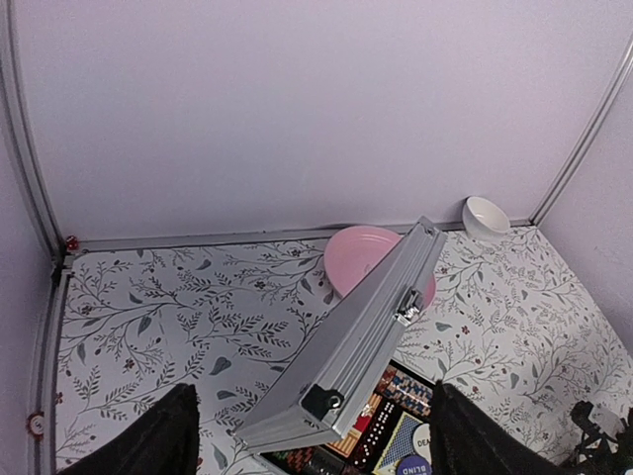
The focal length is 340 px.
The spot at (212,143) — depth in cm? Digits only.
44.6
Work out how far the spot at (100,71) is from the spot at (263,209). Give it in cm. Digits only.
33.5
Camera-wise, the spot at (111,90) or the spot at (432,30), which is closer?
spot at (111,90)
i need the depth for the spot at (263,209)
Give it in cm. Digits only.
56.1
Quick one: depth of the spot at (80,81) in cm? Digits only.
31.9
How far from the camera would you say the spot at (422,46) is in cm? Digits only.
42.4
